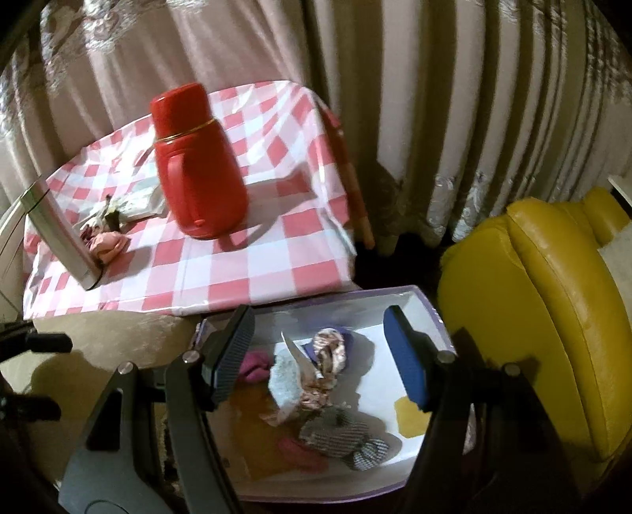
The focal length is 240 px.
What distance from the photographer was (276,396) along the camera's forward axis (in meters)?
0.289

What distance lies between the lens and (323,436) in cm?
22.2

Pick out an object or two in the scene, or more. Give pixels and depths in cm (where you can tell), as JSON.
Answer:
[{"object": "red-and-white checkered tablecloth", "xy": [257, 253], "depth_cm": 32.5}, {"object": "pink crumpled cloth", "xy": [109, 243]}, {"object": "red thermos jug", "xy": [194, 162], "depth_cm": 26.4}, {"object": "yellow leather armchair", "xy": [553, 296]}]

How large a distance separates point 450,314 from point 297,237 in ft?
1.727

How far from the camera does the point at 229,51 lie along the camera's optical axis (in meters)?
0.470

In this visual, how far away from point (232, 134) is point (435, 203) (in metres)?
0.726

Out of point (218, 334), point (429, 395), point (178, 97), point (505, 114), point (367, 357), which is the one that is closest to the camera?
point (429, 395)

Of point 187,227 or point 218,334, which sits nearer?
point 218,334

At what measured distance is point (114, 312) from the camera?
0.218 meters

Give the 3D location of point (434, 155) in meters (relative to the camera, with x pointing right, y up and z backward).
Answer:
(0.381, 0.303, -0.702)

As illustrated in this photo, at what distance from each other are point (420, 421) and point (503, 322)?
0.297 meters

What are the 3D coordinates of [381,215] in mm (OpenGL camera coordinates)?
(221, 110, -840)

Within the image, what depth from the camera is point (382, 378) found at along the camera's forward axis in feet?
1.059

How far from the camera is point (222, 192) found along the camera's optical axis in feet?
1.027

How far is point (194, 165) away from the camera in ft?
0.870

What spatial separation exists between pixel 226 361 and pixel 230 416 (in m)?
0.287

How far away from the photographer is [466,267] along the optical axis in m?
0.538

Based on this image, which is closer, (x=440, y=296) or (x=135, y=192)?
(x=135, y=192)
